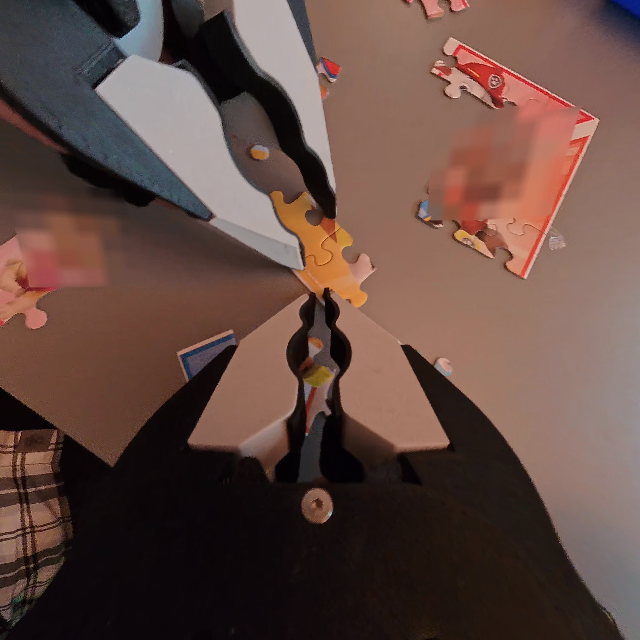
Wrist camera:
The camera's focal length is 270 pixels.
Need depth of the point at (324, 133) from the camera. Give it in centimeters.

Somewhere near 12.0 centimeters.

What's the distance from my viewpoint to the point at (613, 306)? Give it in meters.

0.167 meters or so.

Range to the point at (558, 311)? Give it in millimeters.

The depth is 164 millimeters.

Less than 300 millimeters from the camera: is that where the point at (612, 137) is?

Yep.

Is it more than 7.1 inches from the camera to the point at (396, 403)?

Nope.

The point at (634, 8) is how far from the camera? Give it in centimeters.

Somewhere near 19.5 centimeters.

